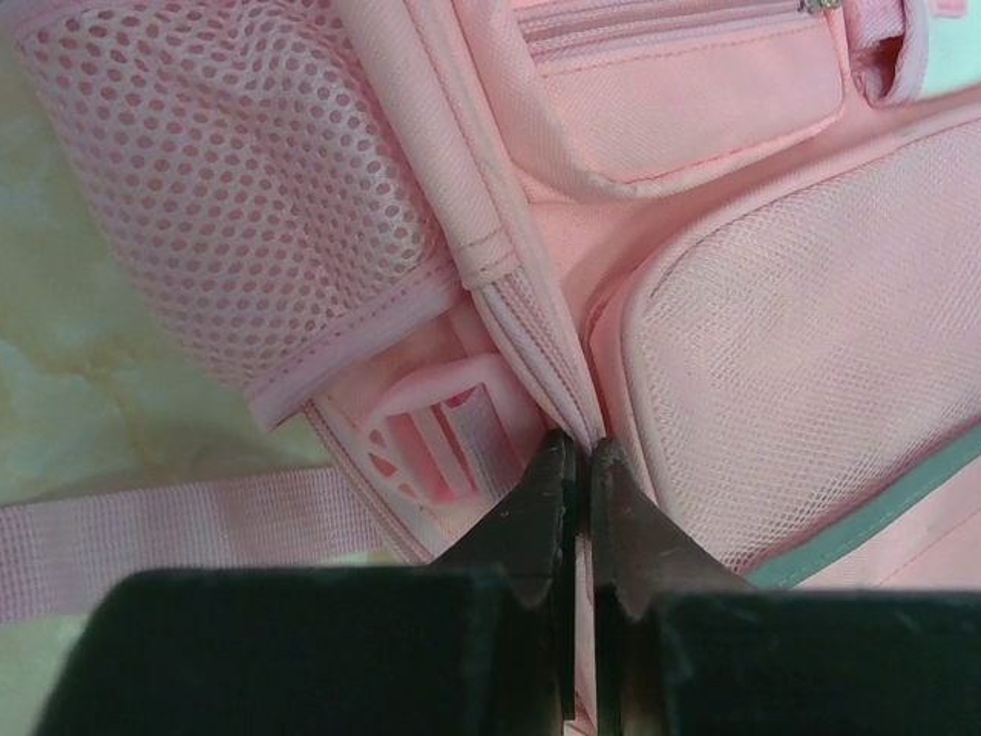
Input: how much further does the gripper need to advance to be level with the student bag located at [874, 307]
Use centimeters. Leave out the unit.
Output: 4.5
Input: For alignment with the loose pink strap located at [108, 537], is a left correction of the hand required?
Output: yes
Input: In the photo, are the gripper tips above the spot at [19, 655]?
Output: yes
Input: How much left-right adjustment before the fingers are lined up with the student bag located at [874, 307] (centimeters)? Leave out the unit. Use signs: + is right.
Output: 7.7
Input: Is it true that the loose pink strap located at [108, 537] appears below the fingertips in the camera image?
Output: yes
